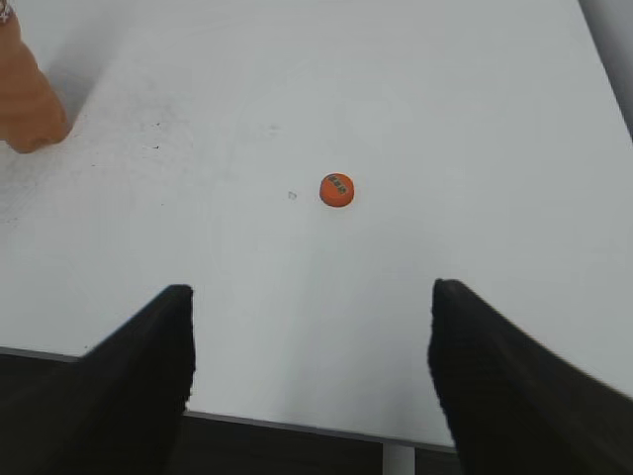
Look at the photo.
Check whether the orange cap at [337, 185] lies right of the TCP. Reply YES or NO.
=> YES
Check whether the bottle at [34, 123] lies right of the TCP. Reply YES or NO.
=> NO
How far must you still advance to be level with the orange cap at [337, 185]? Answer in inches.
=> 11.4 inches
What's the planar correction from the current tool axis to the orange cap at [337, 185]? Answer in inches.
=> right 1.0 inches; down 2.8 inches
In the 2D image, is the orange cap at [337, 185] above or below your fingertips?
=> above
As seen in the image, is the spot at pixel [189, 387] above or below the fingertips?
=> below
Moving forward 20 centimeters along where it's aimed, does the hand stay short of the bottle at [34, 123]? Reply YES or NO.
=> YES
